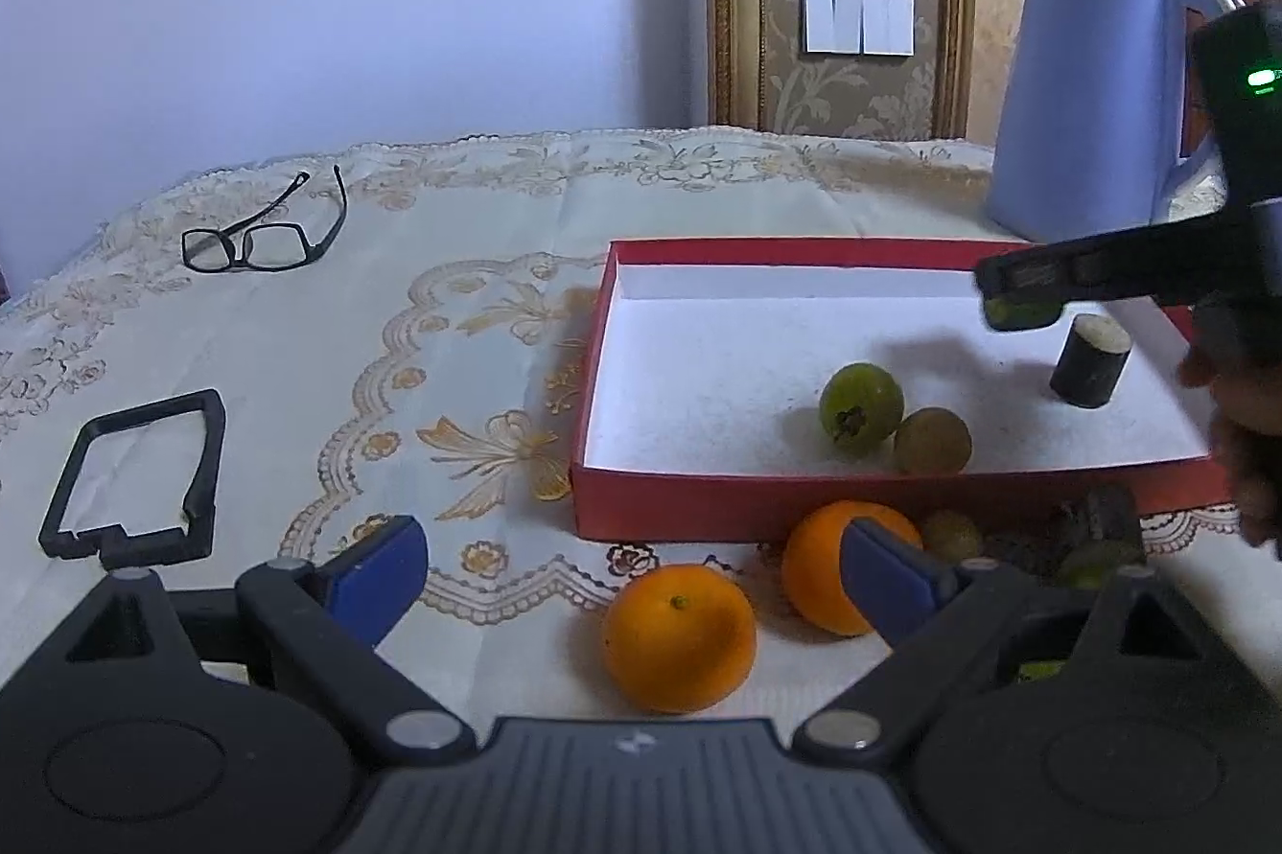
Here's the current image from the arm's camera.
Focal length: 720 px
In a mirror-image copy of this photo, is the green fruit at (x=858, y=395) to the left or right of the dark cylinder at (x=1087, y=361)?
right
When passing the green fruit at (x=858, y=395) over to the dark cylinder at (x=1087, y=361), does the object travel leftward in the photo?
no
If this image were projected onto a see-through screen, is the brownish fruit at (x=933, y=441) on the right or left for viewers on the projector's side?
right
